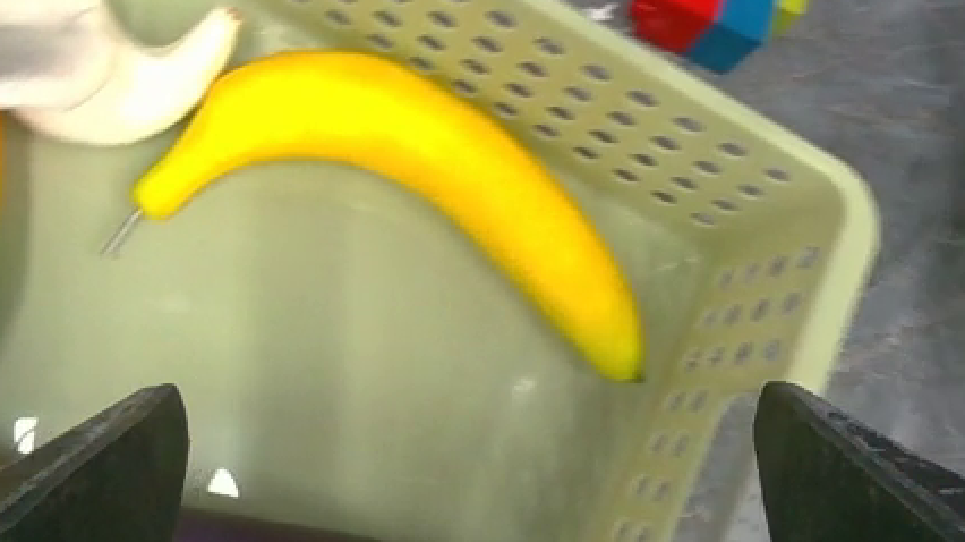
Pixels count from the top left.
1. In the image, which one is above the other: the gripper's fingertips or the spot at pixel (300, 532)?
the gripper's fingertips
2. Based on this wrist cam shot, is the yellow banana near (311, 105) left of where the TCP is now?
yes
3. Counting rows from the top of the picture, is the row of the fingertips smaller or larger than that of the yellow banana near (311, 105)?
larger
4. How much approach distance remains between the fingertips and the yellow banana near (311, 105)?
14.9 centimeters
